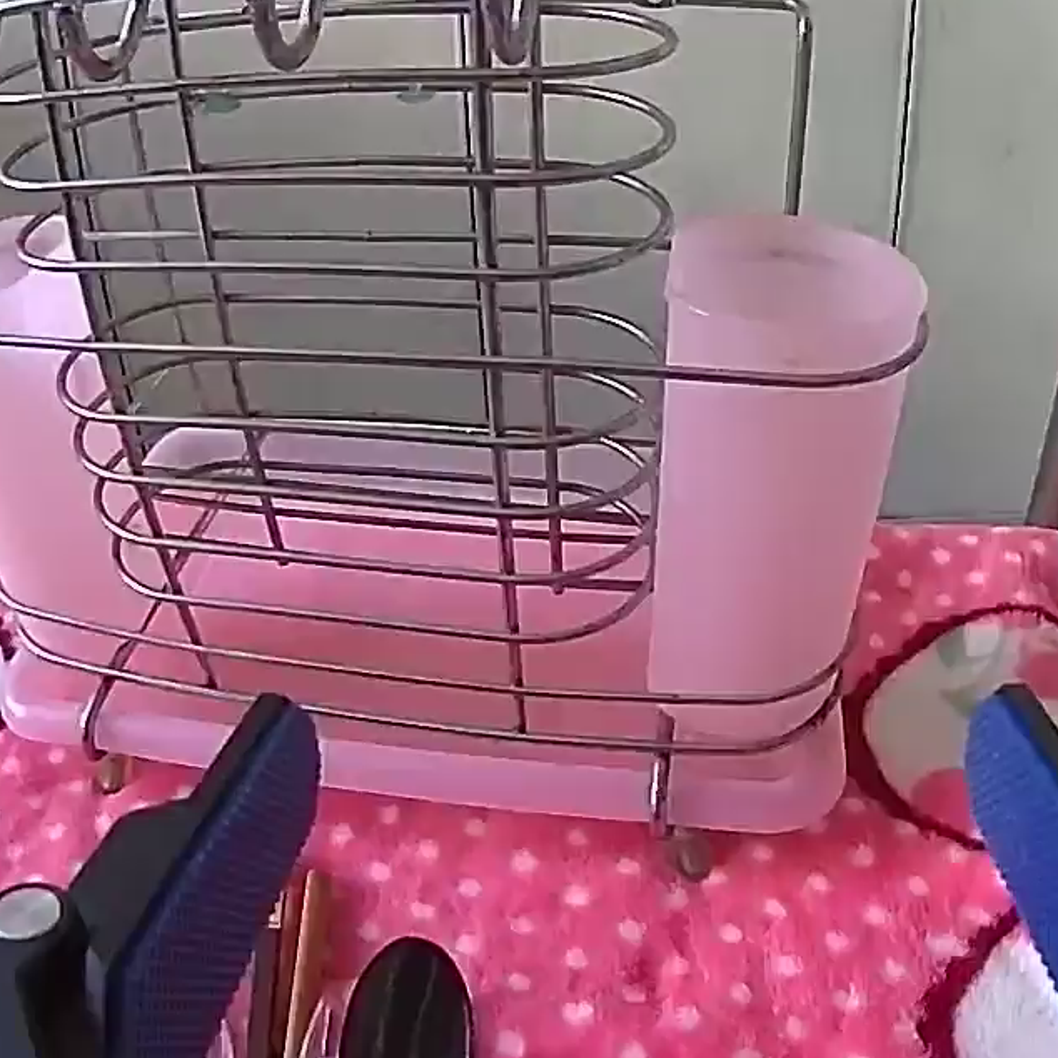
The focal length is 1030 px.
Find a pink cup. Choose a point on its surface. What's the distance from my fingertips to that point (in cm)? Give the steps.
Where the fingertips would meet: pixel (655, 718), depth ≈ 12.9 cm
Pink cup: pixel (771, 486), depth ≈ 22.1 cm
Ahead = object depth − fingertip depth = 22.1 − 12.9 = 9.2 cm
Right of the fingertips ≈ 2.6 cm
Down from the fingertips ≈ -2.5 cm
Total distance = √(ahead² + right² + down²) = √(9.2² + 2.6² + (-2.5)²) = 9.9 cm
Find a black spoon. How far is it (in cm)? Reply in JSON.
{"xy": [409, 1007], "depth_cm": 21.6}
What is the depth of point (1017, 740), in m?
0.098
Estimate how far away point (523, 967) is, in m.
0.248
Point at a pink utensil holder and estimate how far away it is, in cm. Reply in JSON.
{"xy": [10, 441], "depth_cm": 24.0}
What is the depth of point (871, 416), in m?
0.213
